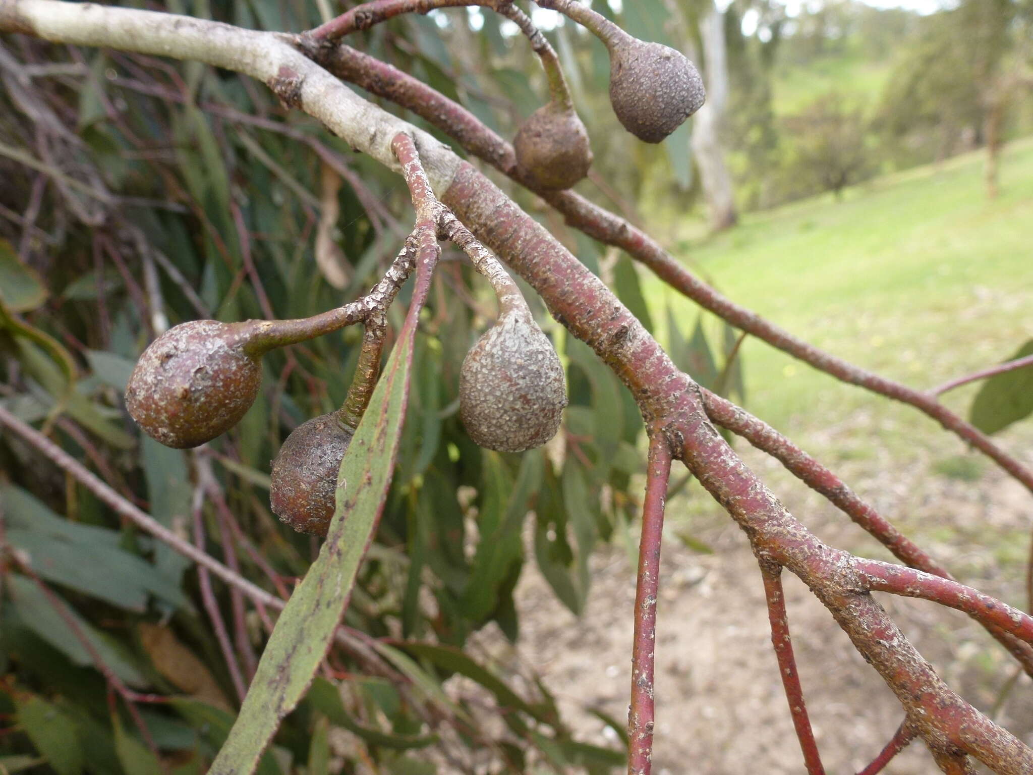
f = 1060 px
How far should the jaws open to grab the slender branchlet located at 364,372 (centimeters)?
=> 0.3 cm
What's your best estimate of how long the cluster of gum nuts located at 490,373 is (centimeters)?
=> 7.7 cm
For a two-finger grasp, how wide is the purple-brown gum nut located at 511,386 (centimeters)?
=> 1.3 cm
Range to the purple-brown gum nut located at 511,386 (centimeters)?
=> 12.3 cm
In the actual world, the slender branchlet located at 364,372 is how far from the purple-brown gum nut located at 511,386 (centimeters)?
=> 1.8 cm
